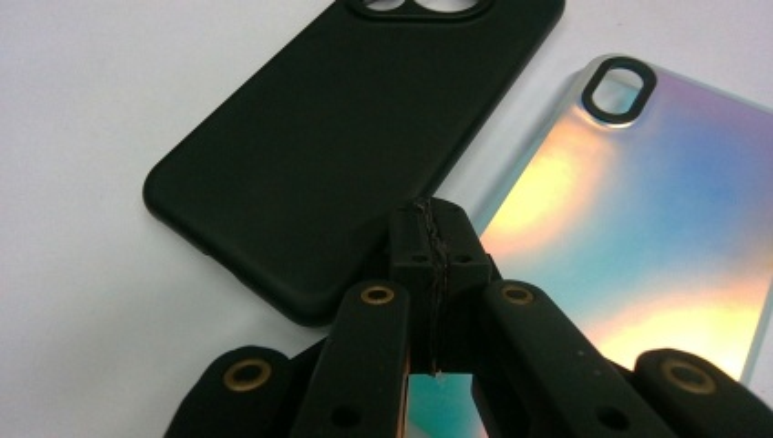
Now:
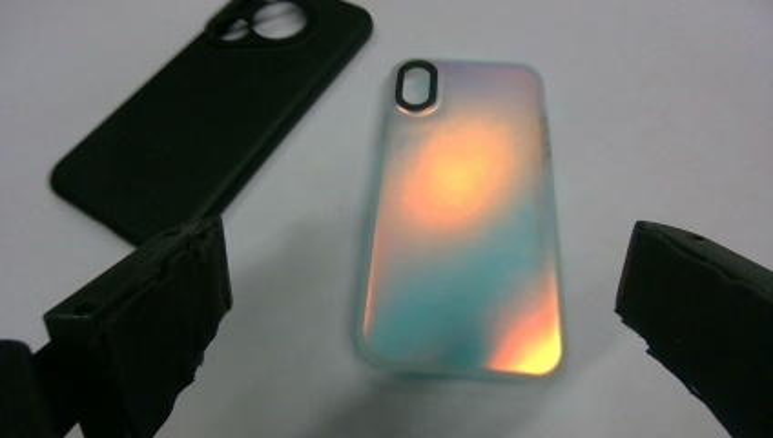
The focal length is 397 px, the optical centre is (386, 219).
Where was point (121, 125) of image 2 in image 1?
[240, 117]
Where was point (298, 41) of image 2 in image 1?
[475, 17]
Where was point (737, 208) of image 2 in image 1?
out of view
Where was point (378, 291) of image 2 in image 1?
hidden
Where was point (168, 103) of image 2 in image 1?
[304, 91]
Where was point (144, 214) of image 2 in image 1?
[285, 255]
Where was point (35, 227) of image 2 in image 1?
[120, 257]
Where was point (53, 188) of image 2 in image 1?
[145, 202]
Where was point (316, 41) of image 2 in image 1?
[498, 19]
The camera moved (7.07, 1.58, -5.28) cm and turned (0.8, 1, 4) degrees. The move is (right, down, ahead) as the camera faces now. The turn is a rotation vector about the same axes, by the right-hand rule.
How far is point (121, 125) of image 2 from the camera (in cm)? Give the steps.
Match in image 1: (240, 117)
Lens distortion: small
With the camera's turn undone = (240, 117) rotated by (-0.8, -1, -4) degrees = (226, 133)
Shift in x = 226 − 121 = 105 px
Pixels from centre = 226 − 386 = -160 px
Depth = (focal length × move right − pixels from centre × move ahead) / shift = (397 × 7.07 − (-160) × (-5.28)) / 105 = (2806.79 − 844.8) / 105 = 1961.99 / 105 = 18.7 cm
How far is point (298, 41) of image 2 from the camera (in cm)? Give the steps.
Match in image 1: (475, 17)
Lens distortion: small
With the camera's turn undone = (475, 17) rotated by (-0.8, -1, -4) degrees = (453, 19)
Shift in x = 453 − 298 = 155 px
Pixels from centre = 453 − 386 = 67 px
Depth = (focal length × move right − pixels from centre × move ahead) / shift = (397 × 7.07 − 67 × (-5.28)) / 155 = (2806.79 − (-353.76)) / 155 = 3160.55 / 155 = 20.4 cm
